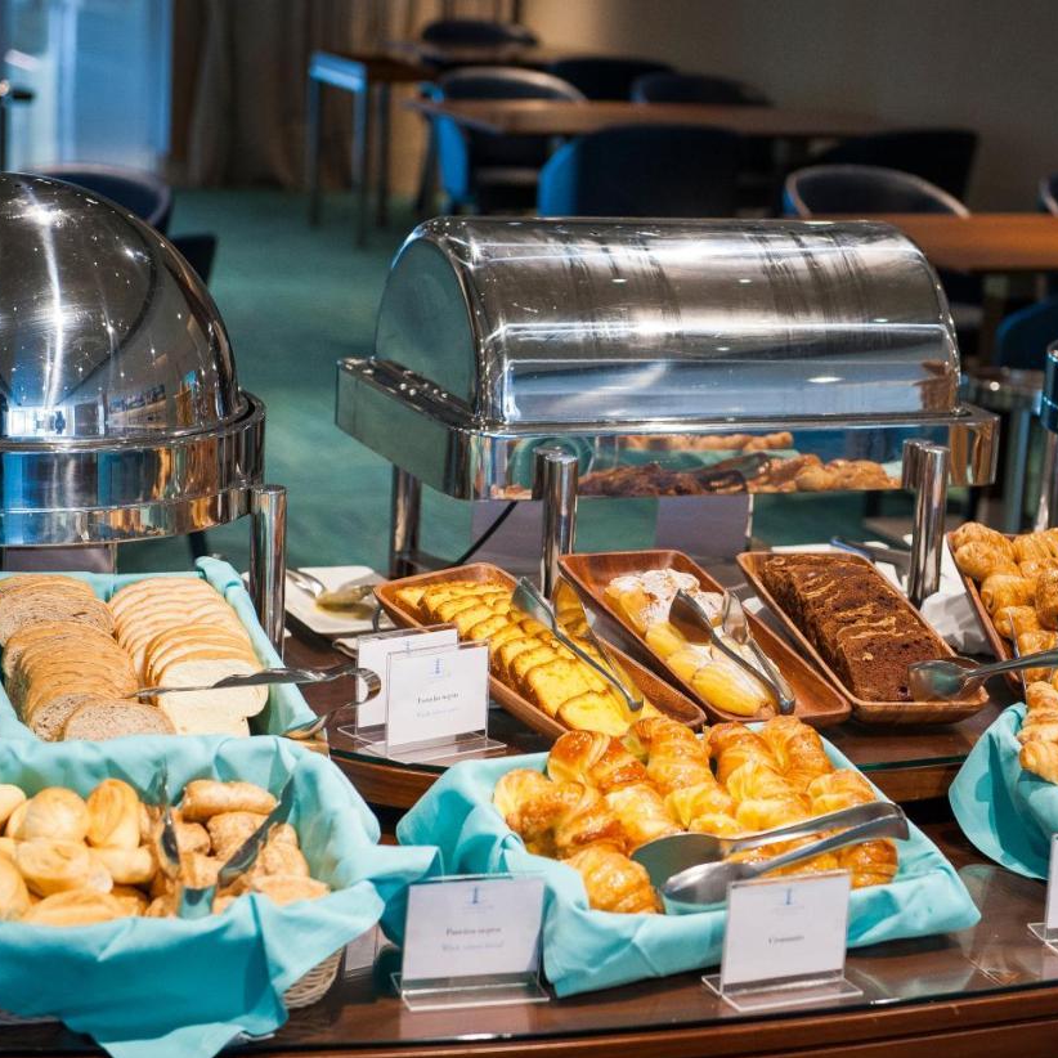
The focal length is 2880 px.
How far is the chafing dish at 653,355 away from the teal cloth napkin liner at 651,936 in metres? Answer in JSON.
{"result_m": 0.78}
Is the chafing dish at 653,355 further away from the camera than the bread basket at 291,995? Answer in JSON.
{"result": true}
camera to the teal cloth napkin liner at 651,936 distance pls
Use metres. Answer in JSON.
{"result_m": 2.06}
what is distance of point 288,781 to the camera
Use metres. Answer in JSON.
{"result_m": 2.15}
